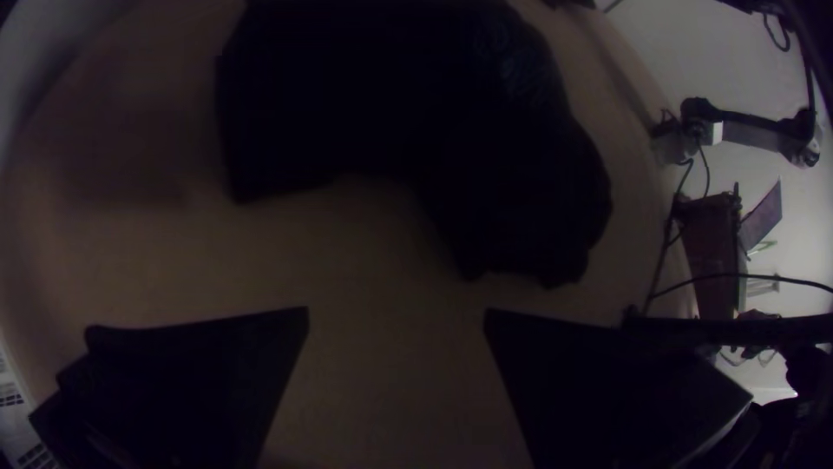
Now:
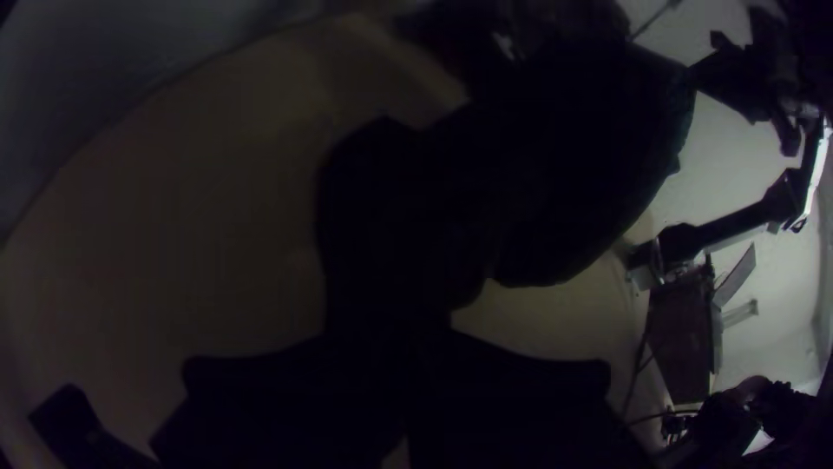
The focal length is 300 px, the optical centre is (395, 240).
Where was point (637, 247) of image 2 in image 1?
[660, 120]
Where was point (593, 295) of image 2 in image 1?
[617, 138]
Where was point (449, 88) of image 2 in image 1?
out of view
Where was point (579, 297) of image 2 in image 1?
[601, 130]
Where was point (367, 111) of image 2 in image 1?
out of view
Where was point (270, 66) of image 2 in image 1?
out of view
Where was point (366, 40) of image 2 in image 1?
out of view
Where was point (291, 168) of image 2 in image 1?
out of view
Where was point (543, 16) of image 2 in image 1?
out of view
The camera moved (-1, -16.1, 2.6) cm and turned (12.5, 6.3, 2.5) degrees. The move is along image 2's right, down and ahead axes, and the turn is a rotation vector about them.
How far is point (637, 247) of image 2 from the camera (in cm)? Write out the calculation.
In image 1: (660, 120)
Lens distortion: too large to triangulate
Estimated depth ≈ 42.2 cm
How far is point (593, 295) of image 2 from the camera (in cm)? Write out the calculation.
In image 1: (617, 138)
Lens distortion: too large to triangulate
Estimated depth ≈ 35.7 cm
